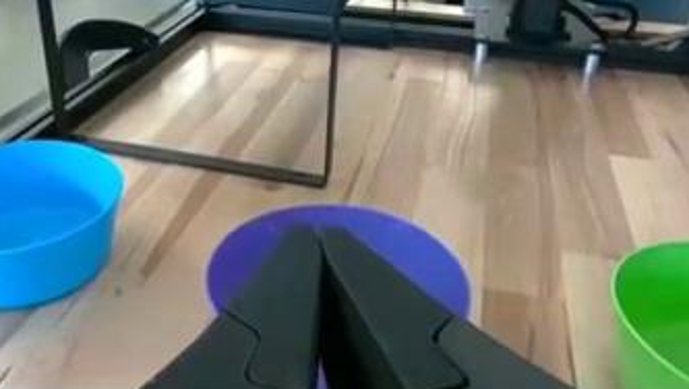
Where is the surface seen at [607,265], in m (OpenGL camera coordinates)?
(0.146, -0.039, -0.401)

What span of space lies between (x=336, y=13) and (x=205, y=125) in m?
0.171

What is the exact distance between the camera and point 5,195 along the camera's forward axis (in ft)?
1.259

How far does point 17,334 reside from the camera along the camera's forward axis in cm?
31.6

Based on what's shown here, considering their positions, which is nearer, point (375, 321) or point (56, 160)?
point (375, 321)

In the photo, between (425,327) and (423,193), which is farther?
(423,193)

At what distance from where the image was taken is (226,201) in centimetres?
42.9

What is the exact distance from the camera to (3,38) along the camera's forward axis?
272.5 cm

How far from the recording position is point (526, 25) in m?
0.684

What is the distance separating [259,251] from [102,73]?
0.968 feet

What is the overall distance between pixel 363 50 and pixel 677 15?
4.172 ft

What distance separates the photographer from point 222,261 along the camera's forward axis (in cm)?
31.3

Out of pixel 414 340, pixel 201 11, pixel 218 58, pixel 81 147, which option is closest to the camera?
pixel 414 340

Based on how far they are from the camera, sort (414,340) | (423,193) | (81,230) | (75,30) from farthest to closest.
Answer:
(75,30) → (423,193) → (81,230) → (414,340)

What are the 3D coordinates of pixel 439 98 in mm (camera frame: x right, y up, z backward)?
(80, 84, -590)

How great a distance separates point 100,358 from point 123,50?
0.367 metres

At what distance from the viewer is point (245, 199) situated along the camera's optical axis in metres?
0.432

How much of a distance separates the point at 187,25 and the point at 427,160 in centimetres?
31.8

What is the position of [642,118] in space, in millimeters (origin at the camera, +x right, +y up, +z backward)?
(242, 63, -578)

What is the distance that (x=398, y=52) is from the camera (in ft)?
2.241

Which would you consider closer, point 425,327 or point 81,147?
point 425,327

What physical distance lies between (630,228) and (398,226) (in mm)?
176

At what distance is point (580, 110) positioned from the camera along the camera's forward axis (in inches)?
22.99
